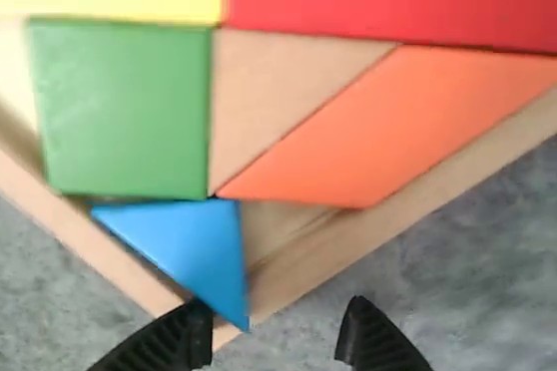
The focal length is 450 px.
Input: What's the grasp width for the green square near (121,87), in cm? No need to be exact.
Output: Approx. 4 centimetres.
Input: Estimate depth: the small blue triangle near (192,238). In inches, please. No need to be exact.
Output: Approx. 5 inches.
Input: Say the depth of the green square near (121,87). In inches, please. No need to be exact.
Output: Approx. 4 inches.
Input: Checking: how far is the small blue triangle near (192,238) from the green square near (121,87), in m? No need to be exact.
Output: Approx. 0.04 metres.
